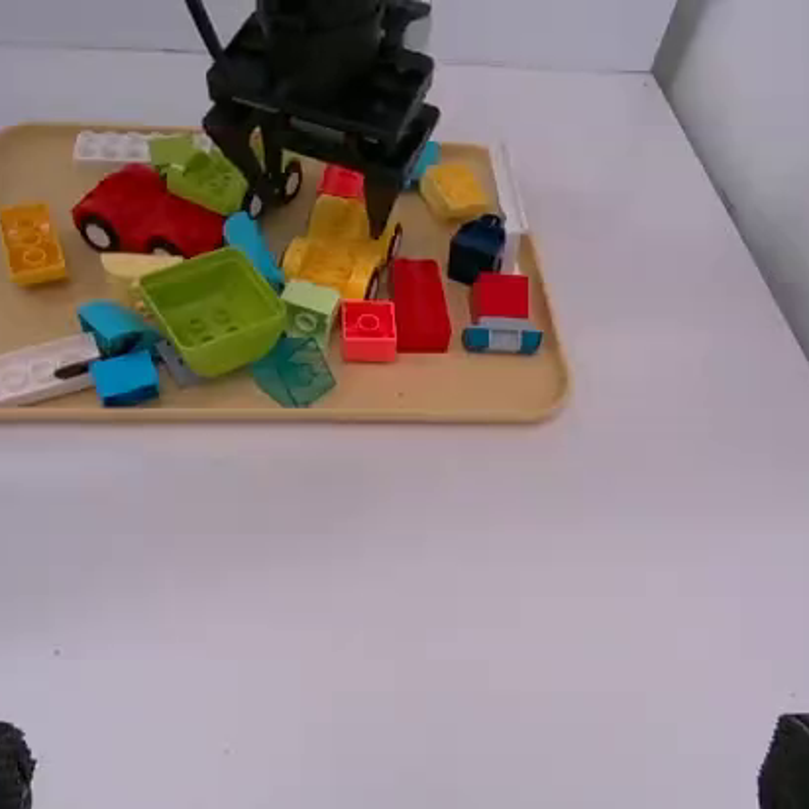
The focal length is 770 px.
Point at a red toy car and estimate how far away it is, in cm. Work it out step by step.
Location: (130, 215)
Opposite edges: (77, 205), (218, 214)
Size in pixels = √((218 − 77)² + (214 − 205)²) = 141 px
Actual size ≈ 8.7 cm
Depth = focal length × actual size / size in pixels = 770 × 8.7 / 141 = 47.5 cm
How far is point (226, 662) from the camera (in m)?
0.363
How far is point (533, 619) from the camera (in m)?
0.395
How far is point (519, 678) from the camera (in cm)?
37.7
